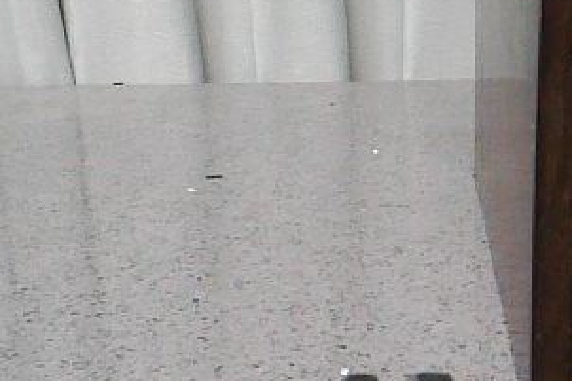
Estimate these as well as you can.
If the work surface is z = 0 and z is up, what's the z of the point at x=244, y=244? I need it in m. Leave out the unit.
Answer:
0.000
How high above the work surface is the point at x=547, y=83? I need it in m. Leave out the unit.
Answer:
0.118
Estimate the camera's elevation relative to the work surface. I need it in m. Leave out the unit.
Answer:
0.181
